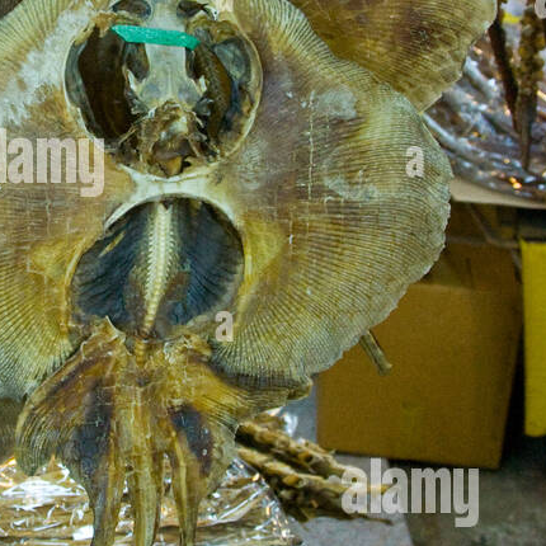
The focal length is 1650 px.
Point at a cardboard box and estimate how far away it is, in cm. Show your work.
Pixel: (434, 370)
Edge pixels: (367, 456), (513, 263)
Apparent size = sqrt((513 - 367)^2 + (456 - 263)^2) = 242 px
Real size: about 32.7 cm
Distance from the camera = focal length * real size / apparent size = 1650 * 32.7 / 242 = 223.0 cm
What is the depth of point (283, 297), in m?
0.73
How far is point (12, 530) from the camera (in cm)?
143.1
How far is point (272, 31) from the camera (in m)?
0.72
